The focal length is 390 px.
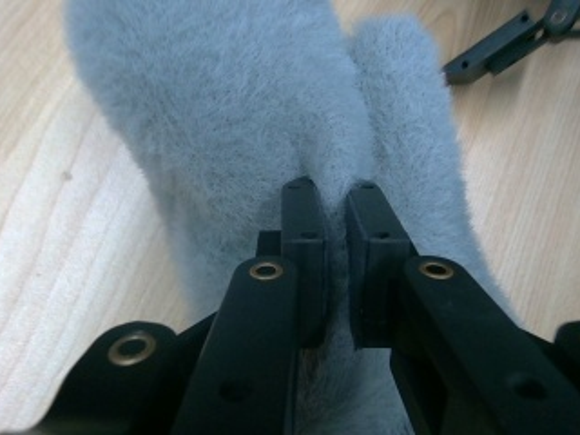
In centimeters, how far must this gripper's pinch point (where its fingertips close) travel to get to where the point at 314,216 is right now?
2.1

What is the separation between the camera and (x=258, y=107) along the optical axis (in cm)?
11.7

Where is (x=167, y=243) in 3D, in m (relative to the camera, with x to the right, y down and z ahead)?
(-0.049, 0.011, 0.161)

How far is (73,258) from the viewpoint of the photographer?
0.515 feet

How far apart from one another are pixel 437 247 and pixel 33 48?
0.19 metres

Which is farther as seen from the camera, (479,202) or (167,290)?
(479,202)

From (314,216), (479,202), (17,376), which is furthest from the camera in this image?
(479,202)

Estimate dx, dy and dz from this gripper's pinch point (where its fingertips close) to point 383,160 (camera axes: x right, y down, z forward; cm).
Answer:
(1.5, -1.9, 0.8)

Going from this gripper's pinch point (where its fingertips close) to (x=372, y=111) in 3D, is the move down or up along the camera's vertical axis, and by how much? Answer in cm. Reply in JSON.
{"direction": "up", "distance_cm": 3.5}

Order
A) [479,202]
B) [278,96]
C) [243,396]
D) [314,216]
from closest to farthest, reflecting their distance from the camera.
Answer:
[243,396], [314,216], [278,96], [479,202]

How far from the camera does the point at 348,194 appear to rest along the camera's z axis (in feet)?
0.34

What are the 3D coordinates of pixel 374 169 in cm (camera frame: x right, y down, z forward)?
(2.6, -1.5, 11.9)

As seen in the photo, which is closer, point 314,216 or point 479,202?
point 314,216

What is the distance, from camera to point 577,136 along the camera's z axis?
0.19 meters

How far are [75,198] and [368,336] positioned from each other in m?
0.14

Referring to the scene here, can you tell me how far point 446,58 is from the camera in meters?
0.19

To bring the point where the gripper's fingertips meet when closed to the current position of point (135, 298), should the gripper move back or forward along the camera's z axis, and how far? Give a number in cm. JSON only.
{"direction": "forward", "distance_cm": 4.4}

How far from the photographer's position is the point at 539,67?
0.20 meters

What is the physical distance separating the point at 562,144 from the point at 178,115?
182 mm

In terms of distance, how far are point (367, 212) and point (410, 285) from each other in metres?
0.03

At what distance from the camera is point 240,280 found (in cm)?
7.4

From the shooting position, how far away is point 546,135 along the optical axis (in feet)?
0.62

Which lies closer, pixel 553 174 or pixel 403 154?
pixel 403 154

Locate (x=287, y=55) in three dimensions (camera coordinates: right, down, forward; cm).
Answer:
(-0.1, -4.9, 11.9)

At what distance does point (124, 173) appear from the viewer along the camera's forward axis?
0.547 feet

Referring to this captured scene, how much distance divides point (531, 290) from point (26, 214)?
0.21 metres

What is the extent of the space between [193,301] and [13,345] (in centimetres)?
6.7
